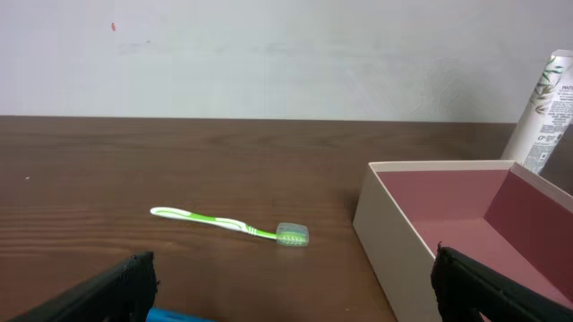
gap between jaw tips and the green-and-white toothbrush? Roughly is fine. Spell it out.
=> Twenty-three centimetres
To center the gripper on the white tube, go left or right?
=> Right
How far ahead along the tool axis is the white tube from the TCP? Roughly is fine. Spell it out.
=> Twenty-eight centimetres
